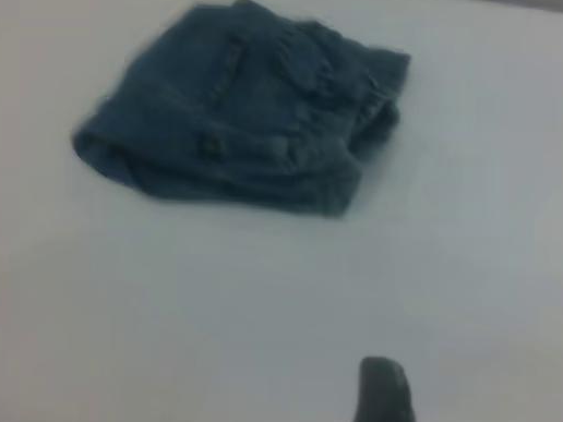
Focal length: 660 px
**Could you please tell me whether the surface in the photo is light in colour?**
Yes, it is pale.

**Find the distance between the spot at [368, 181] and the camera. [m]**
Around 0.599 m

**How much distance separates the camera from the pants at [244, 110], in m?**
Around 0.591 m

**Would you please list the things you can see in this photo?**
A crumpled or folded piece of dark blue fabric lies on a pale surface, and a dark gripper finger shows at the bottom edge.

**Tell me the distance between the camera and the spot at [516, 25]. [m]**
Around 0.716 m

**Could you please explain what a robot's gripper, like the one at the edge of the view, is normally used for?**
It is normally used for grasping, holding and moving objects.

